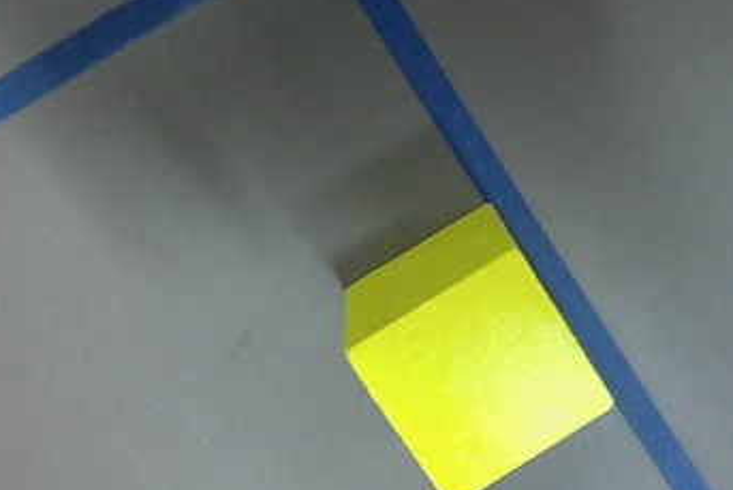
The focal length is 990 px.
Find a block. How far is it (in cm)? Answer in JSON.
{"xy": [460, 347], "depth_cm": 23.9}
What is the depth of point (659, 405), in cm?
30.6
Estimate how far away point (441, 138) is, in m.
0.279
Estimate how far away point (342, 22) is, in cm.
26.8
